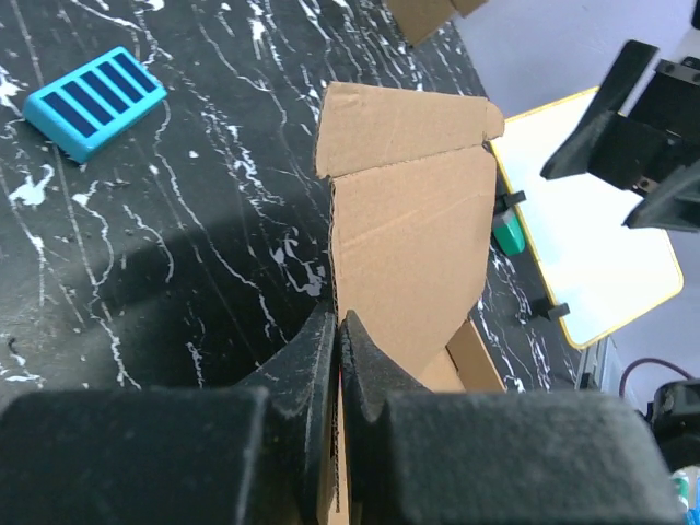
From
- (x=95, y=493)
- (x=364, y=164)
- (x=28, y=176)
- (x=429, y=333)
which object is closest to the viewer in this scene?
(x=95, y=493)

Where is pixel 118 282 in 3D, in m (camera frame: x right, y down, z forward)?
(-0.097, 0.008, 0.185)

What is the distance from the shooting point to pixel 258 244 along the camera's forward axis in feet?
0.81

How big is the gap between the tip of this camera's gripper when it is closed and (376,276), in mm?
31

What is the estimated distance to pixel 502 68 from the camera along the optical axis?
674 mm

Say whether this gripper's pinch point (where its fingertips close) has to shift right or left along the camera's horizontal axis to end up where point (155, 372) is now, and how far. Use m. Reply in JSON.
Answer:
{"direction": "left", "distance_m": 0.079}

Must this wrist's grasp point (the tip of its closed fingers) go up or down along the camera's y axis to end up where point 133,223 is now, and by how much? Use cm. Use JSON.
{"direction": "up", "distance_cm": 3.8}

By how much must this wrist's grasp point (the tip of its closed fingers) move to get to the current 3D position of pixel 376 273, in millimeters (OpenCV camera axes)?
(16, -16, 22)

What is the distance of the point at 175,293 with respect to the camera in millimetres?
202

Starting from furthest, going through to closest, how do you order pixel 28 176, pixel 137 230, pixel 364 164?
pixel 137 230 > pixel 28 176 > pixel 364 164

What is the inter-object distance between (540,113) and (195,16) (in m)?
0.44

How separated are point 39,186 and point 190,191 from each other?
68mm

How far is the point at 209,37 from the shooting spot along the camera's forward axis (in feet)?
0.88

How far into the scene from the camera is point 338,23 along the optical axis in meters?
0.39

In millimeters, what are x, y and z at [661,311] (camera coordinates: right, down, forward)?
(531, 76, 704)

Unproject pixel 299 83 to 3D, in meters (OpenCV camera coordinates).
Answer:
(-0.032, -0.136, 0.320)

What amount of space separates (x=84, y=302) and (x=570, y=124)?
578 mm

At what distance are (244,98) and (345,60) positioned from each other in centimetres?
14.5

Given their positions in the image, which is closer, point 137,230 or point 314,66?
point 137,230

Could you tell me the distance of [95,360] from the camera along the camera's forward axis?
170 millimetres

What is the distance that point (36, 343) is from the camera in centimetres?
15.8

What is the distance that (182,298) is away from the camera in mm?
204

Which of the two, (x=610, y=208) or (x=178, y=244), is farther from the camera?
(x=610, y=208)

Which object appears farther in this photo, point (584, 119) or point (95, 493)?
point (584, 119)

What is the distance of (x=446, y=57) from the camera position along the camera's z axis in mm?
576

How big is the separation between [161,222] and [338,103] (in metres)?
0.12

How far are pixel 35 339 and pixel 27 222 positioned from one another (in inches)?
1.83
